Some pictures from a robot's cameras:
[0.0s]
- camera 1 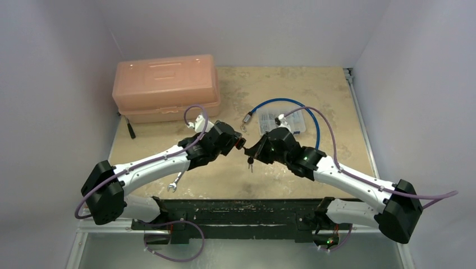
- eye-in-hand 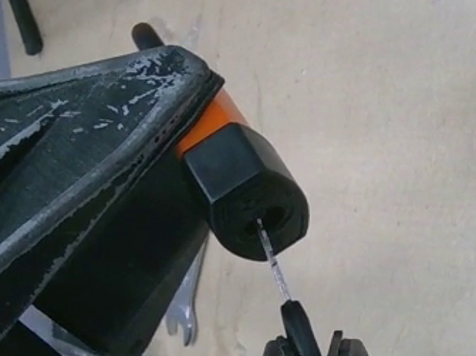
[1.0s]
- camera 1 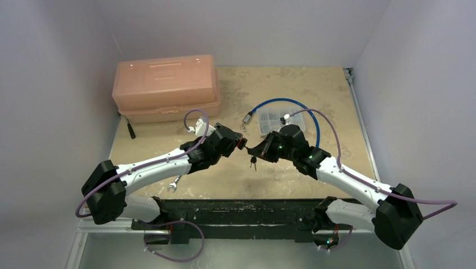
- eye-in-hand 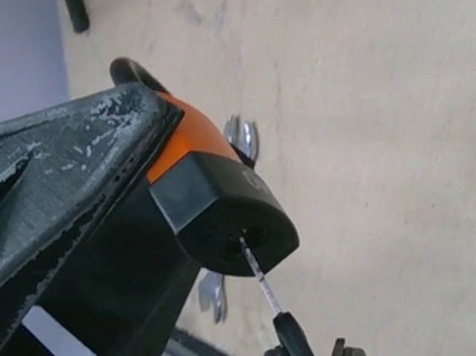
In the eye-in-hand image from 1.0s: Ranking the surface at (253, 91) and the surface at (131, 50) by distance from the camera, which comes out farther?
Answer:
surface at (131, 50)
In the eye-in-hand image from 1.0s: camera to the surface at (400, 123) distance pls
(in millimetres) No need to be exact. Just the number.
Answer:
295
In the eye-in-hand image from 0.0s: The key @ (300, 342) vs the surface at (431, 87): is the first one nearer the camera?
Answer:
Yes
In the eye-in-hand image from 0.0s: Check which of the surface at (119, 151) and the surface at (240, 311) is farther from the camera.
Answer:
surface at (240, 311)
